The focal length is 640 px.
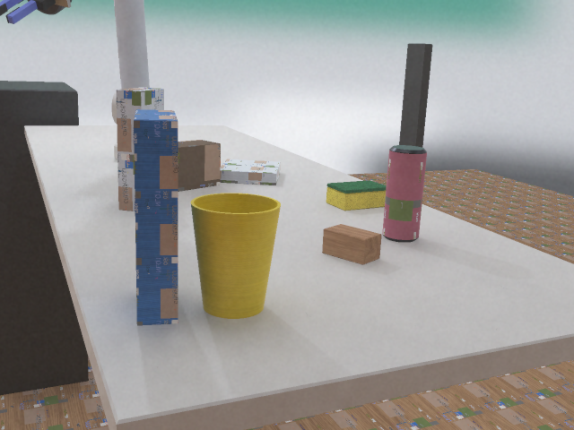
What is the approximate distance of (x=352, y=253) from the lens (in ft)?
2.68

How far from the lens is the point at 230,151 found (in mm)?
1644

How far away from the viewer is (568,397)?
2.31 meters

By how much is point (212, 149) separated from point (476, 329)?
705mm

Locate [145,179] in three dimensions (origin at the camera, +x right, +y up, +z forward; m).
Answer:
(-0.126, 0.032, 0.575)

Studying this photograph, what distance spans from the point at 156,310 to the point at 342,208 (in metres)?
0.54

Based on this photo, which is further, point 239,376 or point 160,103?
point 160,103

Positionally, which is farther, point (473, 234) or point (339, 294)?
point (473, 234)

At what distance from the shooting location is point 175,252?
59.7cm

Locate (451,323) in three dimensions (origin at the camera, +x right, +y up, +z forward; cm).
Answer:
(16.6, -11.0, 64.1)

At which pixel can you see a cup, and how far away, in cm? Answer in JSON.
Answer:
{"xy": [234, 251], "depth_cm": 60.6}

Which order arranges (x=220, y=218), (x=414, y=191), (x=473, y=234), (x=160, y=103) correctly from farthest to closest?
(x=160, y=103), (x=473, y=234), (x=414, y=191), (x=220, y=218)

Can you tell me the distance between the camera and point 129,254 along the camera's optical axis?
2.661 ft

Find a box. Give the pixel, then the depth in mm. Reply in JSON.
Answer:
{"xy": [156, 216], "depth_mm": 585}

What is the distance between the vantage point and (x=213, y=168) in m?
1.22

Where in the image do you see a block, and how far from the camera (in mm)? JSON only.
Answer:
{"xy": [352, 244], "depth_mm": 814}

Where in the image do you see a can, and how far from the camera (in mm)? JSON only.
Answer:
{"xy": [404, 193], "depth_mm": 893}

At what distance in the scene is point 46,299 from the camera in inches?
85.17

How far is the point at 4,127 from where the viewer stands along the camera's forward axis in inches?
78.12

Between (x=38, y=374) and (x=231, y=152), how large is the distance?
1161 mm

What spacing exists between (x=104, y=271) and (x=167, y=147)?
0.24 metres
